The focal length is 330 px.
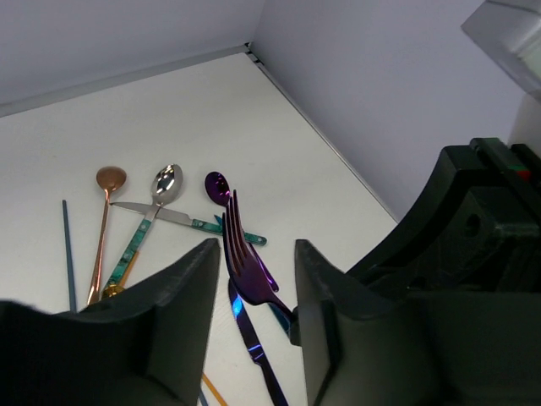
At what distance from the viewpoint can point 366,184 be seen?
651 mm

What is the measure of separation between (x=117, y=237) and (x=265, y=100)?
39.4 cm

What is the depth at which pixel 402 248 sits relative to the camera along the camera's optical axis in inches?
5.46

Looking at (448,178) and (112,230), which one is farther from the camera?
(112,230)

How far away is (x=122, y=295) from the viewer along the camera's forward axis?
0.08 m

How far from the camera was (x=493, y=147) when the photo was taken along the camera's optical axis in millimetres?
122

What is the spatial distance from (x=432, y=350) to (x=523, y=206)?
92 mm

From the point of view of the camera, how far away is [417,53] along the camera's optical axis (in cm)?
51.7

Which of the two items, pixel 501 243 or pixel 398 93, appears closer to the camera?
pixel 501 243

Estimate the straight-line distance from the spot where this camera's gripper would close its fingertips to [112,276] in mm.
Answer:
331

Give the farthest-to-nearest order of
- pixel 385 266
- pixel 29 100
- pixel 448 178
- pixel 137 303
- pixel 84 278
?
pixel 29 100
pixel 84 278
pixel 385 266
pixel 448 178
pixel 137 303

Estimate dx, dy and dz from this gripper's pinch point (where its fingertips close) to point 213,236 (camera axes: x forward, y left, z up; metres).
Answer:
(0.342, 0.074, -0.025)

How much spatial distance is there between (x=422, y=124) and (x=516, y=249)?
0.53 m

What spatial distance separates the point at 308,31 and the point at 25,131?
516mm

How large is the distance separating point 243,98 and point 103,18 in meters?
0.27

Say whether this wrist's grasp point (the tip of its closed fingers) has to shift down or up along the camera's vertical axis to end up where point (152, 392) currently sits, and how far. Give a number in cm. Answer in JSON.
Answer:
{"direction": "down", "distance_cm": 2.3}

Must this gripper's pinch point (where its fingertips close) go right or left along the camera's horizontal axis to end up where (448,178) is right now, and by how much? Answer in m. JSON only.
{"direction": "right", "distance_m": 0.073}

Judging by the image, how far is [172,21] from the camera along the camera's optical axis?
1.834ft

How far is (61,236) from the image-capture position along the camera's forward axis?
0.42 m

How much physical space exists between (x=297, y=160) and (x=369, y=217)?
0.17 meters

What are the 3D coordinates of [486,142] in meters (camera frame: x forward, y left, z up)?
(0.125, -0.084, 0.025)

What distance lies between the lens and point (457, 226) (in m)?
0.11

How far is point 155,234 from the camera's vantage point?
46.3 cm

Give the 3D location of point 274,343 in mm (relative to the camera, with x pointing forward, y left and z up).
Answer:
(447, -10, -184)

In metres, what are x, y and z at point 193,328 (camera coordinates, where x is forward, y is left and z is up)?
(0.097, 0.022, -0.036)

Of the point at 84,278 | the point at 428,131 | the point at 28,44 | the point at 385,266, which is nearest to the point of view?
the point at 385,266

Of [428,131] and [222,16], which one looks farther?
[222,16]
